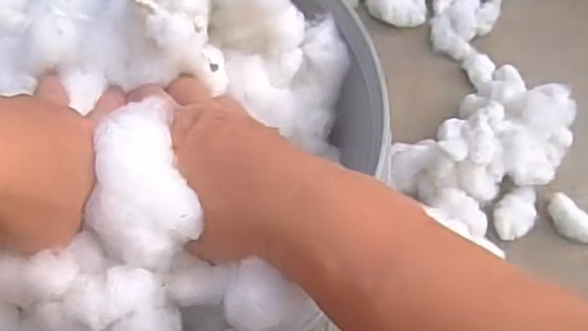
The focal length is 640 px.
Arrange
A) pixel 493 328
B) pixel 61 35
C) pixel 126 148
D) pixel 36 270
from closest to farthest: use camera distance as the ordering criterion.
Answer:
pixel 493 328 < pixel 36 270 < pixel 126 148 < pixel 61 35

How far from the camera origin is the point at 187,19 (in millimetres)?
341

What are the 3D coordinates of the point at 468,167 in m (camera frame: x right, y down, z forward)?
(0.177, 0.003, 0.750)

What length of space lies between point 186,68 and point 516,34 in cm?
68.8

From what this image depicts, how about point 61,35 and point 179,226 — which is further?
point 61,35

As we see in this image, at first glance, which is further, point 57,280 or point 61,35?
point 61,35

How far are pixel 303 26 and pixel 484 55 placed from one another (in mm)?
563

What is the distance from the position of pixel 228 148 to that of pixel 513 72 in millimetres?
664

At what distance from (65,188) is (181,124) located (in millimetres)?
86

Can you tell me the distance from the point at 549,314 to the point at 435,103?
68.8 centimetres

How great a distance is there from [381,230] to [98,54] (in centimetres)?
20.3

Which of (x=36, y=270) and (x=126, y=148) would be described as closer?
(x=36, y=270)

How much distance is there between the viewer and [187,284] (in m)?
0.281

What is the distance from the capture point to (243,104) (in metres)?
0.366

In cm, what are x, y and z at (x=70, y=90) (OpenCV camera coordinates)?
(-12.4, -4.2, 34.1)

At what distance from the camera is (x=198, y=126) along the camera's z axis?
0.303 m

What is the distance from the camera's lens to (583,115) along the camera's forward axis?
869 mm

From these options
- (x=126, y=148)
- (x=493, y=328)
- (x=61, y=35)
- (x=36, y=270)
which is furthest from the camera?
(x=61, y=35)

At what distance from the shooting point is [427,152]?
2.480 ft

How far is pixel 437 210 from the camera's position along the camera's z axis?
72.8 cm

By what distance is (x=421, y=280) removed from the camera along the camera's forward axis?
216 millimetres

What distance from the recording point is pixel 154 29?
330 millimetres

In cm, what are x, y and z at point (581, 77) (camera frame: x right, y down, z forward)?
(34.0, -10.7, 90.3)
